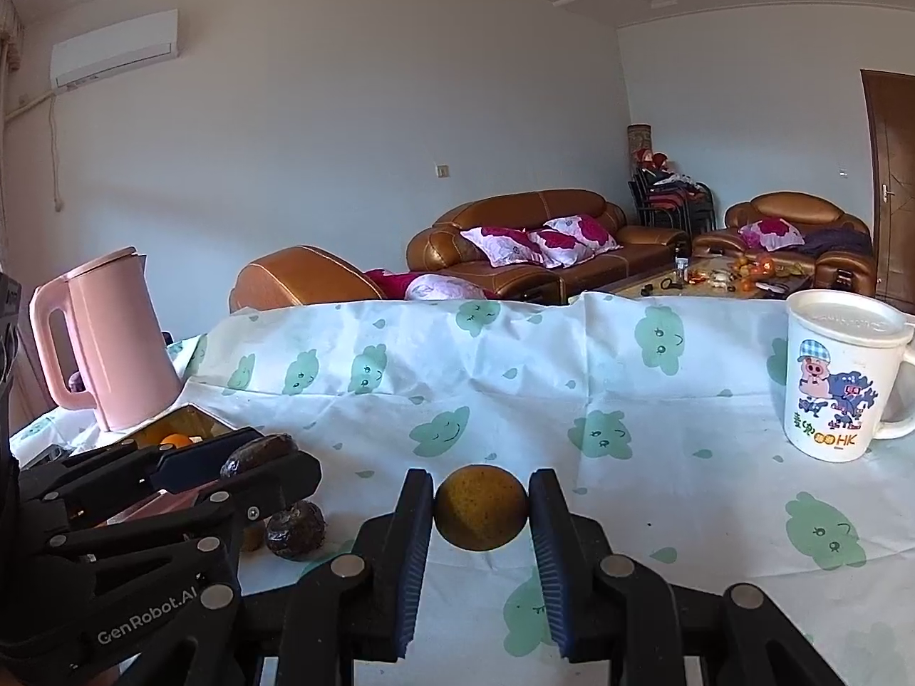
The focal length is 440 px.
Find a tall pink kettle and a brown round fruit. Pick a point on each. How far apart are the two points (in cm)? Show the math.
Tall pink kettle: at (129, 375), depth ≈ 42.2 cm
Brown round fruit: at (481, 503), depth ≈ 11.3 cm
Gap across the image ≈ 43.9 cm
Depth gap = 42.2 - 11.3 = 30.9 cm
Distance = √(gap across the image² + depth gap²) = √(43.9² + 30.9²) = 53.7 cm
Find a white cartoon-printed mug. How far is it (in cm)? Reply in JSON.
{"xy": [849, 343], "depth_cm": 18.7}
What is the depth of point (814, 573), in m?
0.153
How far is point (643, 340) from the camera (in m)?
0.359
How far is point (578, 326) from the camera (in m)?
0.383
